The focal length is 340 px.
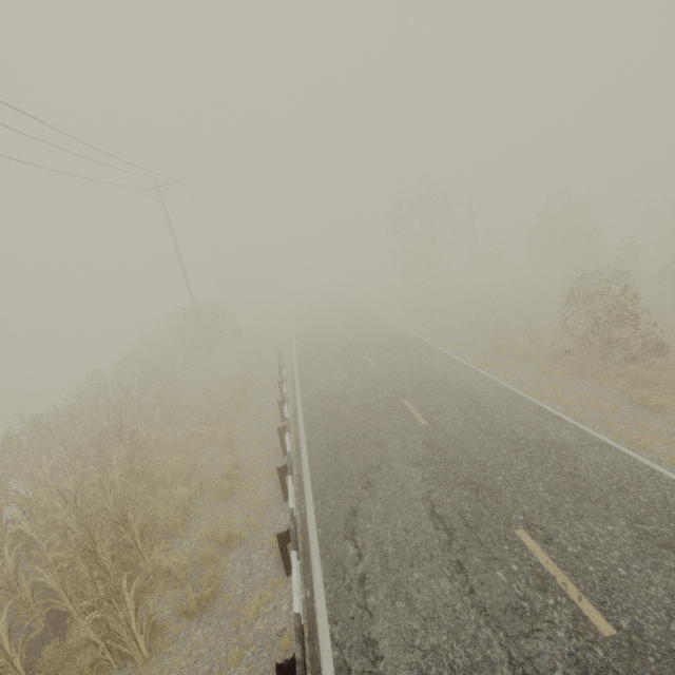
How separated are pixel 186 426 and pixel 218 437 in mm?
2521

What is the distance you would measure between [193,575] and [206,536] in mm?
947

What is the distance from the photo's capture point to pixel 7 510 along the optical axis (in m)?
10.3

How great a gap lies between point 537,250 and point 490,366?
2880 centimetres

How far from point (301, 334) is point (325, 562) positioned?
19.7 meters

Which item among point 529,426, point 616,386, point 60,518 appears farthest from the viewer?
point 616,386

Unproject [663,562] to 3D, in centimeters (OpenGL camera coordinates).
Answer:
(492, -339, -509)

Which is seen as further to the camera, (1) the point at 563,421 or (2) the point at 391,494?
(1) the point at 563,421

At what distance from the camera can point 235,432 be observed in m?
12.1

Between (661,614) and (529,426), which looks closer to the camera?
(661,614)

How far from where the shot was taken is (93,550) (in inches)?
233

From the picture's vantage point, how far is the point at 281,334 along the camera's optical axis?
88.3 ft

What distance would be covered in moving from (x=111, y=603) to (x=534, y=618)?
5980 mm

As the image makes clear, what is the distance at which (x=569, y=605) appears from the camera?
4715 millimetres

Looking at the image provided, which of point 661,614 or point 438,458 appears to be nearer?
point 661,614

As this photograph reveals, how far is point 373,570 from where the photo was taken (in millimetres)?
5805

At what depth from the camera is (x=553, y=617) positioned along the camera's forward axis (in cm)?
461

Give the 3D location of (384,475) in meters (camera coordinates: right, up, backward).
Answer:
(1.13, -3.30, -8.10)

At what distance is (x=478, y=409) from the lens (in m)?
10.3

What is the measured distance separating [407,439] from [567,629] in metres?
5.14

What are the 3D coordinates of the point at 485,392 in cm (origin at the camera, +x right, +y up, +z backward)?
(500, -187, -1139)

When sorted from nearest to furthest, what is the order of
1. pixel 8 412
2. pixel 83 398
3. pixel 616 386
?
pixel 616 386 → pixel 83 398 → pixel 8 412

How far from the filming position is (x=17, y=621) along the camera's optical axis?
6512 millimetres
